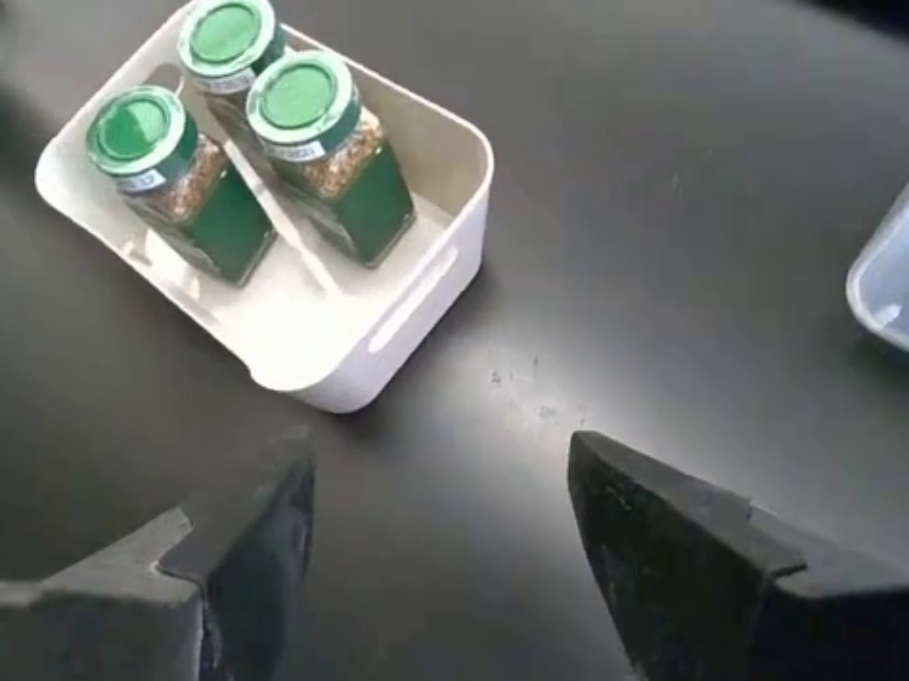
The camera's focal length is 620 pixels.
**Question:** How far is the dark green spice tin at <180, 184> displaced vertically from the end effector's aim, in the end effector frame?
[1] 0.027 m down
[2] 0.027 m up
**Answer:** 2

**Question:** How far forward must the end effector still travel before its fingertips come level with the white bin at <326, 322>?
[1] 0.224 m
[2] 0.478 m
[3] 1.019 m
[4] 2.173 m
**Answer:** 1

**Question:** Is the gripper to the left of the dark green spice tin at <180, 184> in the image?
[1] No
[2] Yes
**Answer:** 1

**Question:** how far sideways is the white bin at <326, 322> from the tool tip
[1] 0.042 m to the right
[2] 0.042 m to the left
**Answer:** 2

